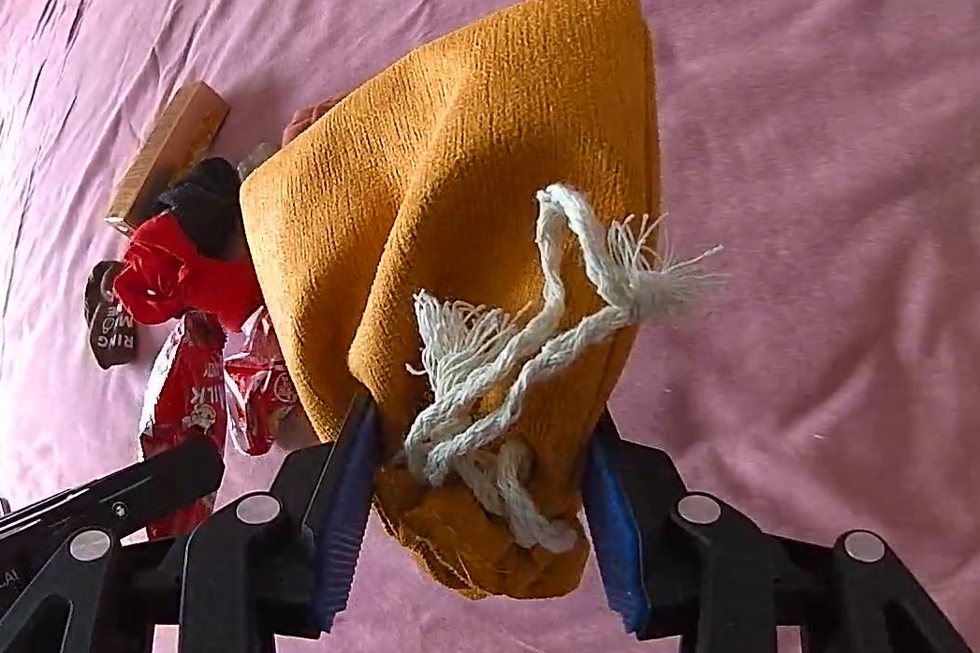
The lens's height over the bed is 251 mm.
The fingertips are 128 mm off the bed.
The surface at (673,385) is 0 mm above the bed.
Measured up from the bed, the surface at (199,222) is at 29 mm.
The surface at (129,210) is 55 mm above the bed.
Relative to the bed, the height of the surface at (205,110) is 16 mm.
